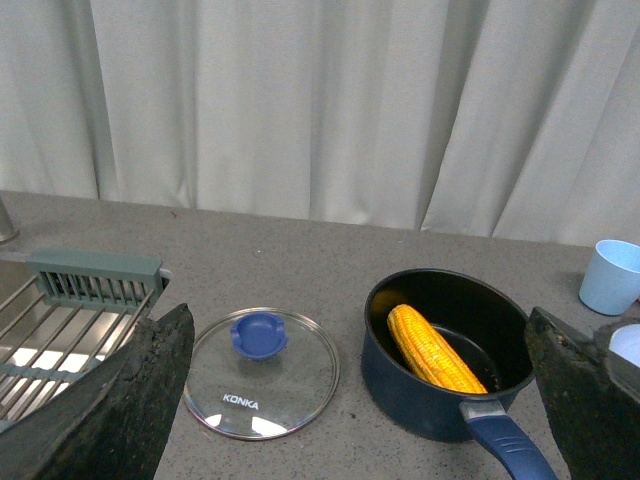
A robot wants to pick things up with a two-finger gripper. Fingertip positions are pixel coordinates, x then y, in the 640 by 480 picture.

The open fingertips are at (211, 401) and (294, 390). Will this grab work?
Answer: No

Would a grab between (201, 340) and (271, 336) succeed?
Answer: No

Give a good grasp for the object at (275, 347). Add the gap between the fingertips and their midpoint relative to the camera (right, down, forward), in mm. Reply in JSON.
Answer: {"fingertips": [[221, 357], [296, 352]], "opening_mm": 78, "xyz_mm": [-63, 114, 420]}

